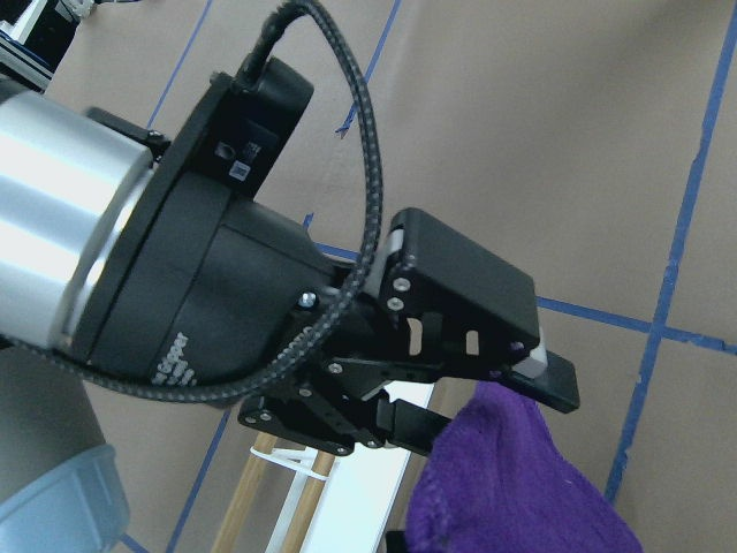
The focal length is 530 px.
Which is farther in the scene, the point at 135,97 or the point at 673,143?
the point at 135,97

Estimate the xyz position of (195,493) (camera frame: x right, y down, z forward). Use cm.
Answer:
(-20.0, 25.1, 60.9)

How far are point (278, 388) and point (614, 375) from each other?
13.41 inches

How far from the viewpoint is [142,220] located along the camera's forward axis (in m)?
0.179

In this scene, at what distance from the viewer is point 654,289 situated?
18.18 inches

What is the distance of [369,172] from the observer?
7.41 inches

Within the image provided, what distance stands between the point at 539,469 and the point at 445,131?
1.469 feet

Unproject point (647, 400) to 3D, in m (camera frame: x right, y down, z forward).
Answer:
(0.228, 0.103, 0.436)

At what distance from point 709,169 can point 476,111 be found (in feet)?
0.805

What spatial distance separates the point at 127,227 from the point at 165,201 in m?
0.016

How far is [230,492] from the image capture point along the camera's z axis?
1.927 feet

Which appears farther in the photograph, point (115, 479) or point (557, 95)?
point (557, 95)

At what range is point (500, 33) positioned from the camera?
631mm

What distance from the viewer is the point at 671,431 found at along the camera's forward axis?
0.421m

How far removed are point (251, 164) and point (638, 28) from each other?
511 millimetres

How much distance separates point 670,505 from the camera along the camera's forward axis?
0.406 m

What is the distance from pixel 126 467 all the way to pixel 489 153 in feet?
1.914

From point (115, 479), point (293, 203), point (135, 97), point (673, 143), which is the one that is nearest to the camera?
point (115, 479)

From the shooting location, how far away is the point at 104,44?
107.5cm

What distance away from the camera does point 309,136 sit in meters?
0.719

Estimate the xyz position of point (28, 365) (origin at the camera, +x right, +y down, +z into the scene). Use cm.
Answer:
(-16.9, 4.5, 26.3)

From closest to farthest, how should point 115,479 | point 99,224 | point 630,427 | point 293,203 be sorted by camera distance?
1. point 99,224
2. point 115,479
3. point 630,427
4. point 293,203

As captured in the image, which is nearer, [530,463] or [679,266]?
[530,463]
